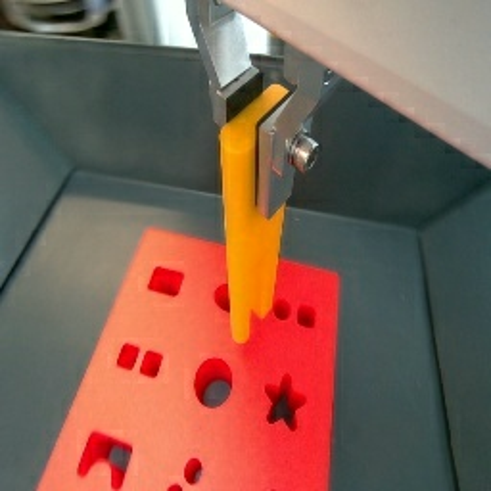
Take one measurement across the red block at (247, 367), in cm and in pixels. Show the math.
Physical size: about 22.9 cm
Endpoints: (93, 360), (333, 372)
Size in pixels = sqrt((333 - 93)^2 + (372 - 360)^2) = 240 px
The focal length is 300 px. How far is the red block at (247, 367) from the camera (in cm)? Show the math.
Depth = focal length * physical size / size in pixels = 300 * 22.9 / 240 = 28.6 cm
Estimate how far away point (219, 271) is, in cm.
33.3
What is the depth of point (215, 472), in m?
0.243
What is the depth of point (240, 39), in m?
0.120
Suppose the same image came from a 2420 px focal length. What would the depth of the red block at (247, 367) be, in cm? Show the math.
Depth = focal length * physical size / size in pixels = 2420 * 22.9 / 240 = 230.9 cm
